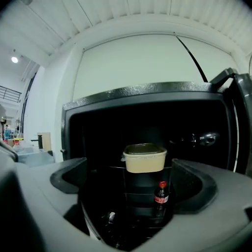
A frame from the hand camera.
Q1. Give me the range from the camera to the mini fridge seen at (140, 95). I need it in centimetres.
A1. Close to 10.5 centimetres.

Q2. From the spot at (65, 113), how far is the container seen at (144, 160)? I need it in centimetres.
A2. It comes to 21.4 centimetres.

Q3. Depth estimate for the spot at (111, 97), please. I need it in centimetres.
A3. 11.6 centimetres from the camera.

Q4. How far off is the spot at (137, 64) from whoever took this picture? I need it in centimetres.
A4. Estimated at 71.6 centimetres.

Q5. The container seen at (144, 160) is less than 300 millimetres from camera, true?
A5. Yes.

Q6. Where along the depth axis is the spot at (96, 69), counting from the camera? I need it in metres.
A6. The camera is 0.843 metres from the spot at (96, 69).

